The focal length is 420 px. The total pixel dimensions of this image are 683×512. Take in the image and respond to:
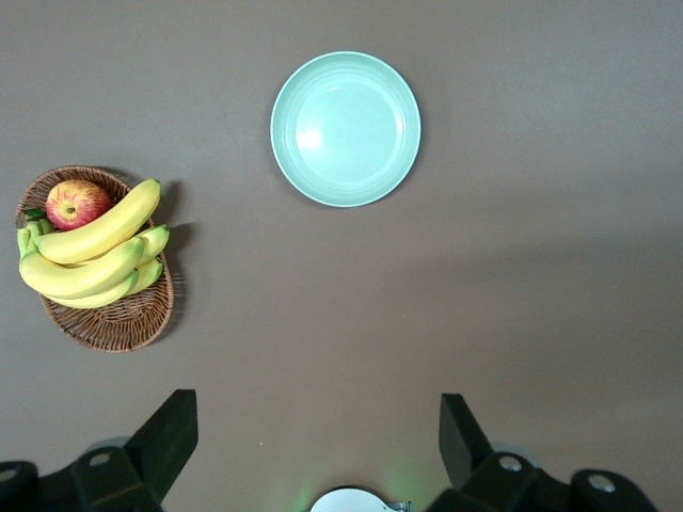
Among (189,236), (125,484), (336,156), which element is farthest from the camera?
(189,236)

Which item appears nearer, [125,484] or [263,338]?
[125,484]

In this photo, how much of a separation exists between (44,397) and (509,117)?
847 mm

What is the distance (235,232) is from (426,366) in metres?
0.357

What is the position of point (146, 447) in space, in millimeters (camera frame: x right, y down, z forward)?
(-55, 52, 115)

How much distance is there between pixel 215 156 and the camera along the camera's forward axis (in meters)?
0.585

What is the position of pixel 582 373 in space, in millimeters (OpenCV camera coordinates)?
(369, 176, 639)

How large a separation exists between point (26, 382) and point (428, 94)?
0.777 metres

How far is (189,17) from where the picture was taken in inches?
21.46

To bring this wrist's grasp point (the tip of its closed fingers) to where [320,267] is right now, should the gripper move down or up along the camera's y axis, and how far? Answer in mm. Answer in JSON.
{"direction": "up", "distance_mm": 52}

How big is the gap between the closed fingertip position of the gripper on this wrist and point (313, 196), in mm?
433

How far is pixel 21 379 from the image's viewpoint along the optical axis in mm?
675

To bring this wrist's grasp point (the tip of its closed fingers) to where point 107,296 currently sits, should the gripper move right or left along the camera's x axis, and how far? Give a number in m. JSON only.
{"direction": "left", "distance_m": 0.307}

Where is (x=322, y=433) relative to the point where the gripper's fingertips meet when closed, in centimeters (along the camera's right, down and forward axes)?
(-2.6, 22.3, 51.5)

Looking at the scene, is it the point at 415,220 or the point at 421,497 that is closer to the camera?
the point at 415,220

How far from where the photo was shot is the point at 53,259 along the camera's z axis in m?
0.534

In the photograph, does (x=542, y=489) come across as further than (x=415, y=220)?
No

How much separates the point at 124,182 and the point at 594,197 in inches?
25.89

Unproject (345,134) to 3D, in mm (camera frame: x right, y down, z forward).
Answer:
(0, -172, 566)

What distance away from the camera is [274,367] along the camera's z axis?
0.655 m

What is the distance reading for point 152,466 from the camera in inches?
4.61

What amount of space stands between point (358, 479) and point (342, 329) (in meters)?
0.275

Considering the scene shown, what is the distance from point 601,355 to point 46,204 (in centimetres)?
82.5

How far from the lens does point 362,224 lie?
1.962 ft

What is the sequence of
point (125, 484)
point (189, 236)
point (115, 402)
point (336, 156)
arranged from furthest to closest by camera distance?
point (115, 402) → point (189, 236) → point (336, 156) → point (125, 484)

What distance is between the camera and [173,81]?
56.4 cm

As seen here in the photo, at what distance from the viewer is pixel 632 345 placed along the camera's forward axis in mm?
625
